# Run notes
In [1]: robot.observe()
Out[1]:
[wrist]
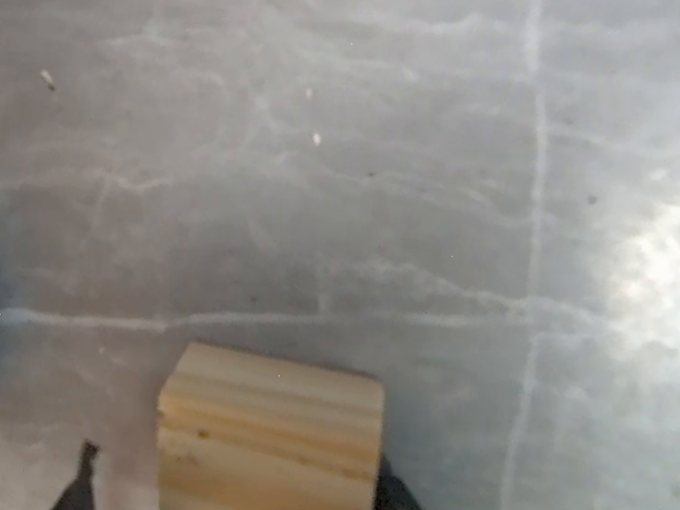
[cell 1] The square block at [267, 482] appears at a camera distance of 8.8 cm.
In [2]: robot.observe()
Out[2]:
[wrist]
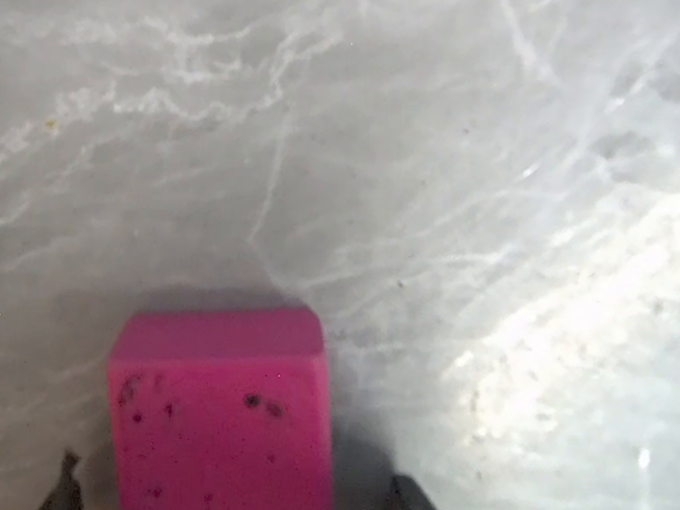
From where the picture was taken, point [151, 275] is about 9.2 cm away.
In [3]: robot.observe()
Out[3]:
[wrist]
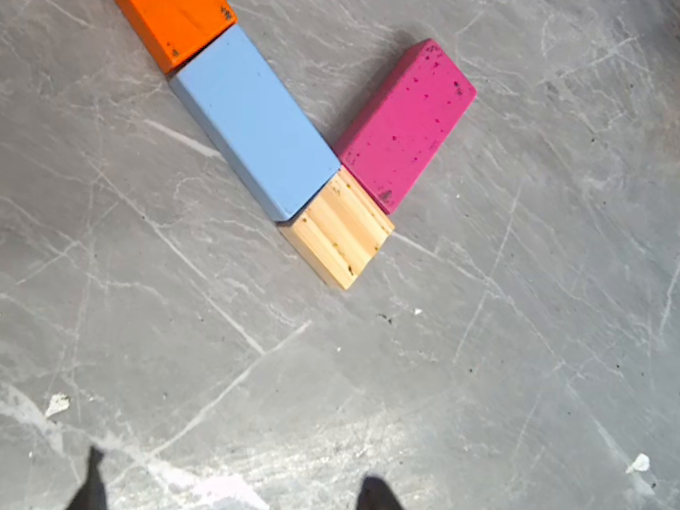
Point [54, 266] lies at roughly 19.1 cm from the camera.
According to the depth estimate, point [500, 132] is 27.1 cm from the camera.
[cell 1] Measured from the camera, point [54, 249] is 9.5 cm away.
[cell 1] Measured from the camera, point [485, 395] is 9.6 cm away.
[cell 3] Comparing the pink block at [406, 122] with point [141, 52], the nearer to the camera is point [141, 52].
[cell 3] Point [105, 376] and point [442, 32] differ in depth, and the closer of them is point [105, 376].
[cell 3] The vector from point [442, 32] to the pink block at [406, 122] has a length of 5.0 cm.
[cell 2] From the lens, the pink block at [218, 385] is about 8.1 cm away.
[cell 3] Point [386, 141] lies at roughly 22.9 cm from the camera.
